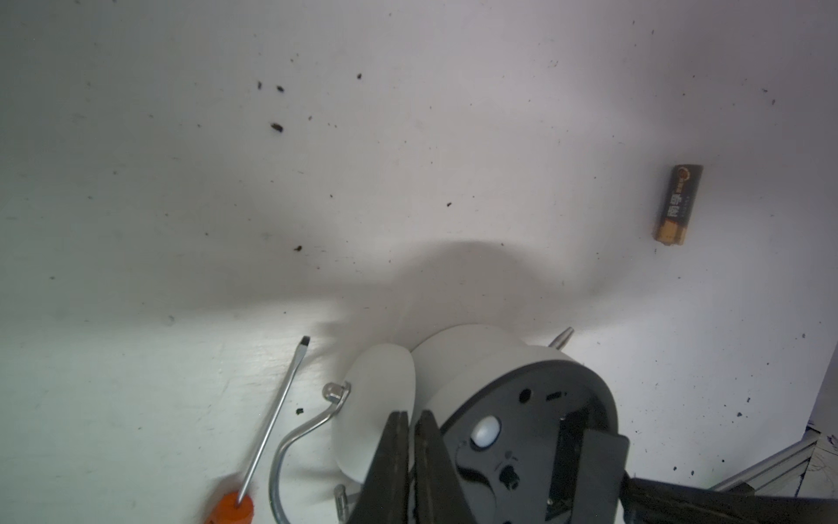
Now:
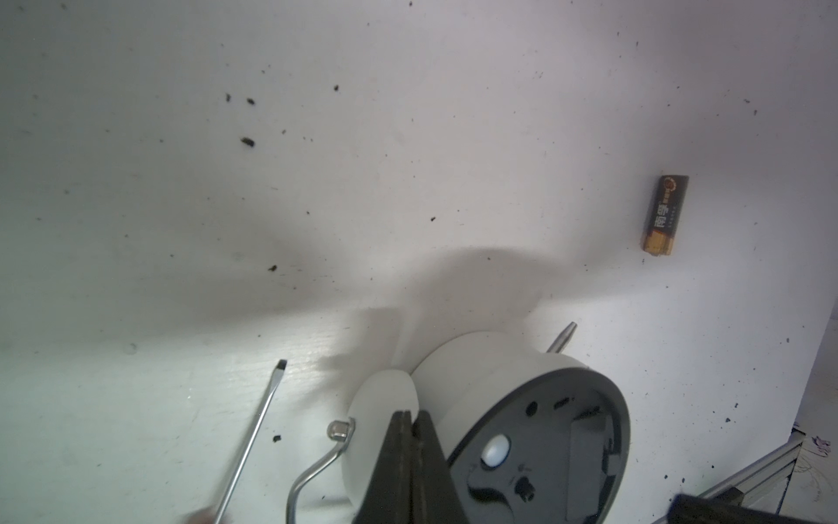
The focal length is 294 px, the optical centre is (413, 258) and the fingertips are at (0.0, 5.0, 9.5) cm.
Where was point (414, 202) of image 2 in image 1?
[431, 188]
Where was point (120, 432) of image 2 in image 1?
[159, 399]
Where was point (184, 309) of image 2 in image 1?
[217, 285]
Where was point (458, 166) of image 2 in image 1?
[474, 153]
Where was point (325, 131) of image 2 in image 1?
[348, 117]
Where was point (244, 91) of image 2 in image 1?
[274, 79]
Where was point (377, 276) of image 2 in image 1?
[395, 258]
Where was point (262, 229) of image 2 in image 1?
[289, 211]
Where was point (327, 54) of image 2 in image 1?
[352, 44]
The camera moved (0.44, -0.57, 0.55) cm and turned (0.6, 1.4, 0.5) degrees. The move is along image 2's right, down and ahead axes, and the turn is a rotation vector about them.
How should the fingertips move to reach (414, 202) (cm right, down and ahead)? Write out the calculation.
In image 1: (431, 188)
Lens distortion: small, but non-square pixels can throw off triangulation
Depth by eye ≈ 13.2 cm
Right of the camera ≈ 0.0 cm
Down from the camera ≈ -2.3 cm
From the fingertips = (right, down, depth) - fingertips = (0.0, -2.3, 13.2) - (0.0, 5.0, 9.5) = (0.0, -7.3, 3.7) cm
If I closed now, would that point be between the fingertips? no
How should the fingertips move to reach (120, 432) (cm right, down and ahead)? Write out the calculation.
In image 1: (159, 399)
Lens distortion: small
With the camera's turn undone = (159, 399) rotated by (-0.6, -1.4, -0.5) degrees = (146, 408)
Disparity in x = 146 - 120 = 26 px
Pixels from centre = 146 - 413 = -267 px
Depth = (focal length · move right - pixels from centre · move ahead) / disparity = (294 · 0.44 - (-267) · 0.55) / 26 = (129.36 - (-146.85)) / 26 = 276.21 / 26 = 10.6 cm
Right of the camera ≈ -10.6 cm
Down from the camera ≈ 5.9 cm
From the fingertips = (right, down, depth) - fingertips = (-10.6, 5.9, 10.6) - (0.0, 5.0, 9.5) = (-10.6, 0.9, 1.1) cm
If I closed now, would that point be between the fingertips? no
